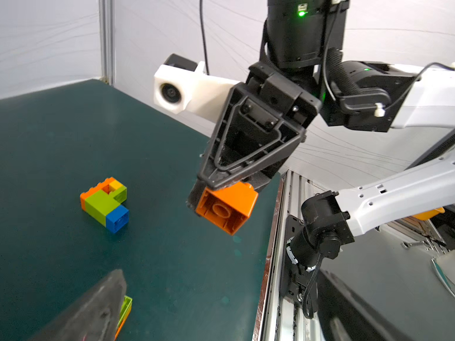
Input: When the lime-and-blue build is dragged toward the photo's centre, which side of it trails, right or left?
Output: Left
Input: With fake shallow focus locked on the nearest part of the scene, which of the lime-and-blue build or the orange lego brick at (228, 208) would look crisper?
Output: The orange lego brick
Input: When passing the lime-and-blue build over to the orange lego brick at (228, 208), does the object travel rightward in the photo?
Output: Yes
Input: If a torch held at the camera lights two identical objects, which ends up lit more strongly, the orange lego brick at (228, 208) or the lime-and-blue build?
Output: The orange lego brick
